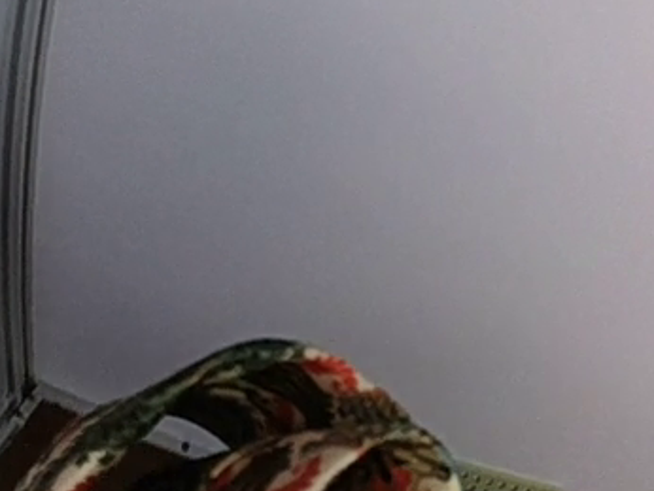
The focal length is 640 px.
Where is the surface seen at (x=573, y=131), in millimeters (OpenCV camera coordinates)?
(198, -94, 482)

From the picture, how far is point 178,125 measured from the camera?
21.35 inches

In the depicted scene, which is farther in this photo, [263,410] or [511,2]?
[511,2]

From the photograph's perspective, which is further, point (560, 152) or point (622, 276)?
point (622, 276)

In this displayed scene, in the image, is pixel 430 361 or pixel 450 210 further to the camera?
pixel 430 361

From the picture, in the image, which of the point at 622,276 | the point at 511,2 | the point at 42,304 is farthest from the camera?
the point at 42,304

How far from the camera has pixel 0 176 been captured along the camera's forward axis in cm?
55.6

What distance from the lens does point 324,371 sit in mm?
90

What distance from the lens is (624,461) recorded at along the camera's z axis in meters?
0.601

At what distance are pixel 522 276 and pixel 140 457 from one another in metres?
0.445

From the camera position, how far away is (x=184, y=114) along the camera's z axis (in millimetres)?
537

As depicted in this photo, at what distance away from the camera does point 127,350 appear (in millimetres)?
656

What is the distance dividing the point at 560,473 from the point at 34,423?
57.8cm

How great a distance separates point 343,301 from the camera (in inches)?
22.94

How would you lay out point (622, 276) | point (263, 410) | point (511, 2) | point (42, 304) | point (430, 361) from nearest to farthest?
1. point (263, 410)
2. point (511, 2)
3. point (622, 276)
4. point (430, 361)
5. point (42, 304)

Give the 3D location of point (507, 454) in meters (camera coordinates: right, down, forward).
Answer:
(0.186, 0.220, 0.623)

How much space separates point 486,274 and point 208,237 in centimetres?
25.4

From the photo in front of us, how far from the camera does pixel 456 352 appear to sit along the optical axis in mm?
585

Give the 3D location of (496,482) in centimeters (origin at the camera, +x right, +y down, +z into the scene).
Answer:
(17.7, 25.5, 63.1)

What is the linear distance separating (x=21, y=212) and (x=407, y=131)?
387mm

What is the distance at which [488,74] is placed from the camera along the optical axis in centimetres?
47.8

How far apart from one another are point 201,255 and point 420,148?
0.228 metres

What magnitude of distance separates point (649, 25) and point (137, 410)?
486 mm
